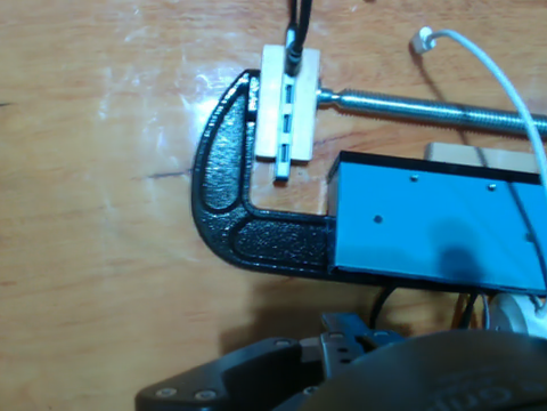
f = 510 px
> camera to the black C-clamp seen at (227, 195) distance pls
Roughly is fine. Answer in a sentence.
From the viewpoint of this photo, the black C-clamp seen at (227, 195) is 36 centimetres away.
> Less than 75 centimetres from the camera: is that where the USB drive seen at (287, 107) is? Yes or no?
yes
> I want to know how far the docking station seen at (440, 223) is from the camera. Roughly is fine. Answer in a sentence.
Measured from the camera, the docking station seen at (440, 223) is 33 centimetres away.
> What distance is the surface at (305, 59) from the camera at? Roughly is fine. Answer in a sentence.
From where the picture was taken, the surface at (305, 59) is about 35 centimetres away.
